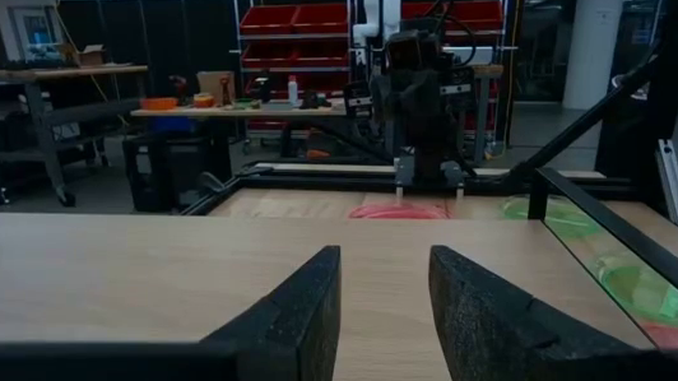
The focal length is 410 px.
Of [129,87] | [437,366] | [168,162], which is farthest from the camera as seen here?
[129,87]

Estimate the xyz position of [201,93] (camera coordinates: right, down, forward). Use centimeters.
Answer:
(-105.6, -74.7, 323.7)

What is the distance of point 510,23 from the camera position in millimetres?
3804

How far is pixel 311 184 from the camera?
0.799 m

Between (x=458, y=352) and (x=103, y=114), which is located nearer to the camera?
(x=458, y=352)

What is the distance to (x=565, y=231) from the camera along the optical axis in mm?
583

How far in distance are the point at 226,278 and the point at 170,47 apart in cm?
430.9

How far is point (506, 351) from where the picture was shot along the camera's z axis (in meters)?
0.065

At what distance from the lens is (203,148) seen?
9.579ft

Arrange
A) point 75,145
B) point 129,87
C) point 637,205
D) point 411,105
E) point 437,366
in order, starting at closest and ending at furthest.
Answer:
1. point 437,366
2. point 411,105
3. point 637,205
4. point 75,145
5. point 129,87

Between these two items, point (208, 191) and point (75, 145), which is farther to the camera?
point (75, 145)

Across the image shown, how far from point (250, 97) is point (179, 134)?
2.109ft

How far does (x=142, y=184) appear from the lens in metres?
3.124

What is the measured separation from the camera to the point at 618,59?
417.2 cm

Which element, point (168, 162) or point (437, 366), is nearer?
point (437, 366)

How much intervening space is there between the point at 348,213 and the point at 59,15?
4888 millimetres

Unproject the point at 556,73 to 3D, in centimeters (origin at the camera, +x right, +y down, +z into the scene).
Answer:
(231.6, -124.8, 429.9)

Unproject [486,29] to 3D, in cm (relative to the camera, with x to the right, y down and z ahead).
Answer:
(124.8, -135.9, 345.1)

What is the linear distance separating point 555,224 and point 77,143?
12.700 ft

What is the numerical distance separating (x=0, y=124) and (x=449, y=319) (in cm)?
447.4

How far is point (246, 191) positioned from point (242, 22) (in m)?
3.889

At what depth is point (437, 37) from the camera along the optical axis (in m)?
0.591

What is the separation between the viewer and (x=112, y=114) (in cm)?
354.5
